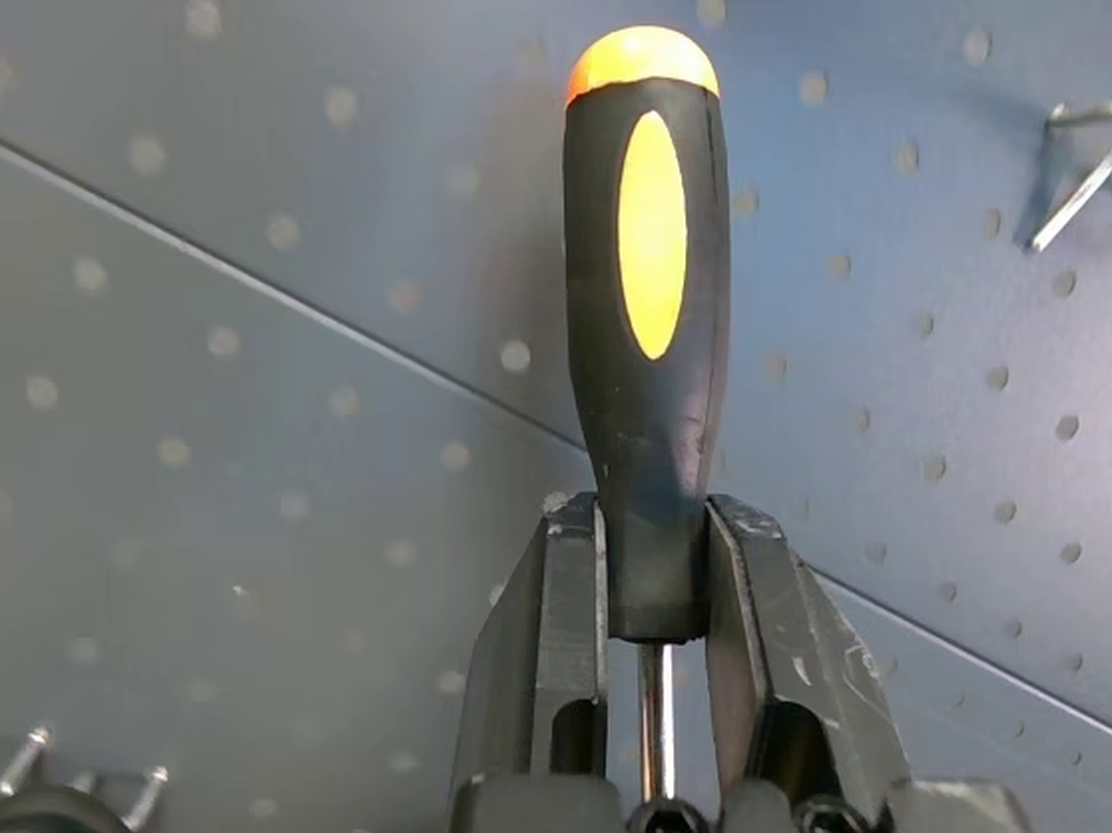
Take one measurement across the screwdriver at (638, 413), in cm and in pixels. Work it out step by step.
Physical size ≈ 2.1 cm
Endpoints: (578, 413), (718, 413)
Size in the image = 718 − 578 = 140 px
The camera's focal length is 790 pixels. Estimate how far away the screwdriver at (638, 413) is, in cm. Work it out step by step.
Depth = focal length × physical size ÷ size in the image = 790 × 2.1 ÷ 140 = 11.8 cm
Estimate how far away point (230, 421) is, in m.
0.157
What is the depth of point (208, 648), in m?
0.171
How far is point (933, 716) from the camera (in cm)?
21.2
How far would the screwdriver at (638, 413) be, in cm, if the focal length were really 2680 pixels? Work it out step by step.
Depth = focal length × physical size ÷ size in the image = 2680 × 2.1 ÷ 140 = 40.2 cm
